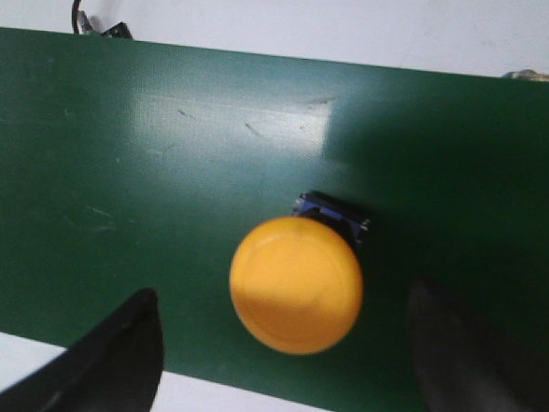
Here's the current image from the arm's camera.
pixel (464,393) further than 68 millimetres from cam
Answer: Yes.
camera to pixel (89,59) distance pls
[mm] Reply in plain English.
Answer: 213 millimetres.
How far do you reckon pixel (31,196) is from pixel (464,393) (mm)? Reply in plain English.
Answer: Somewhere around 212 millimetres.
Say which is more distant from the camera: pixel (228,299) or pixel (477,114). Reply in plain English.
Answer: Pixel (228,299), by depth.
